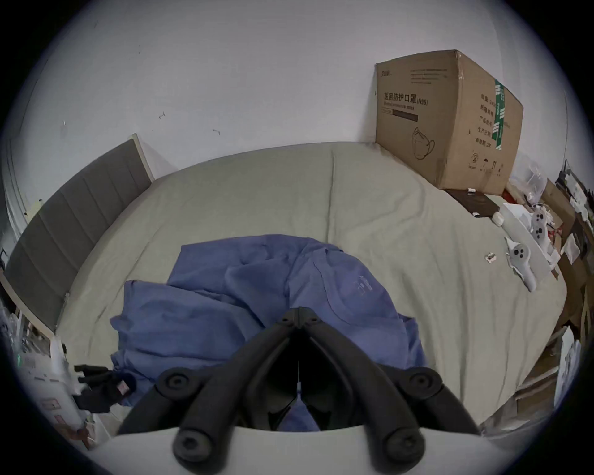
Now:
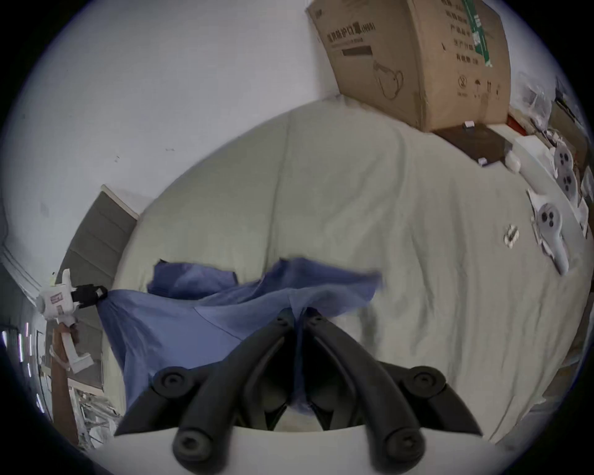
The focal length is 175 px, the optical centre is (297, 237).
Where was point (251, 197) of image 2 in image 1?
[307, 192]
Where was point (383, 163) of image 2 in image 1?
[410, 199]
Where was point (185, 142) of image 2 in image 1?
[233, 131]
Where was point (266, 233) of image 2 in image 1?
[325, 218]
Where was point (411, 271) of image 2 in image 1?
[429, 260]
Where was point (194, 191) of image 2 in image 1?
[237, 174]
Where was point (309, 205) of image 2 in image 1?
[360, 209]
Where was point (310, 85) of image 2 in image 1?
[354, 127]
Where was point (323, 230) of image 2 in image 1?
[371, 226]
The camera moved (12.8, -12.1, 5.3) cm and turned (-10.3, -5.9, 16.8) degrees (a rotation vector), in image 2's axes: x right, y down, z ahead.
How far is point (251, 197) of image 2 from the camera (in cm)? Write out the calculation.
Same point in image 1: (307, 192)
Lens distortion: small
Corrected for the turn = (307, 192) rotated by (10.3, 5.9, -16.8) degrees = (307, 153)
Disparity in x = 307 - 251 = 56 px
Pixels from centre = 307 - 297 = 10 px
Depth = (focal length * move right - pixels from centre * move ahead) / disparity = (175 * 12.8 - 10 * 5.3) / 56 = (2240 - 53) / 56 = 2187 / 56 = 39.1 cm
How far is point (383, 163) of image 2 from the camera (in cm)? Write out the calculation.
Same point in image 1: (410, 199)
Lens distortion: too large to triangulate
Depth by eye ≈ 29.3 cm
